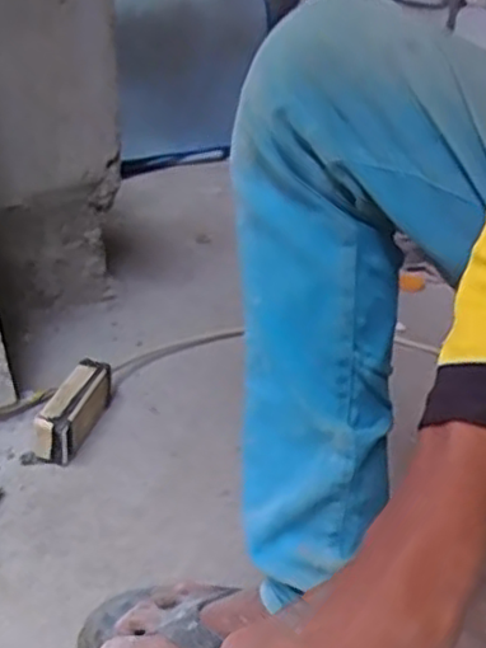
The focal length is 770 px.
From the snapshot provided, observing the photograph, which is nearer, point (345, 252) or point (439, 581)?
point (439, 581)

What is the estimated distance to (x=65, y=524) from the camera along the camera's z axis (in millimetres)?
756

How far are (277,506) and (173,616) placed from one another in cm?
13.2

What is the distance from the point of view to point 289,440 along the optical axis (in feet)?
1.790

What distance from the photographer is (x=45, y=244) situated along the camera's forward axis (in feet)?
3.793

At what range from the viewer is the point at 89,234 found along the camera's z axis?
1.203 m

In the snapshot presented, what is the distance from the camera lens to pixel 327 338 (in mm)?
535

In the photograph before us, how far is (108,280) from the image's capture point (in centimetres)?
124.0

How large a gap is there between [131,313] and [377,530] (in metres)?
0.913

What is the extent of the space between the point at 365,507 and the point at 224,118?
1.637 m

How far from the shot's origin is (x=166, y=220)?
66.19 inches

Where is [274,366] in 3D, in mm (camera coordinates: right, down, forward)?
(21, 32, 549)

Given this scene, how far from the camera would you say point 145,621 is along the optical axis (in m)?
0.595

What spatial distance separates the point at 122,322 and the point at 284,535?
68.4 cm

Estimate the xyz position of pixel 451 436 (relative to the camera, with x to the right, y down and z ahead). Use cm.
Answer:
(8.8, 5.0, 34.0)

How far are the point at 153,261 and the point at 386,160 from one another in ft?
3.204

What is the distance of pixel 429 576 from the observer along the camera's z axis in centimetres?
30.9

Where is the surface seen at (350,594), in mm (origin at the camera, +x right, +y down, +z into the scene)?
(45, 112, 312)

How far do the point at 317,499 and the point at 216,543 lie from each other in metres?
0.229
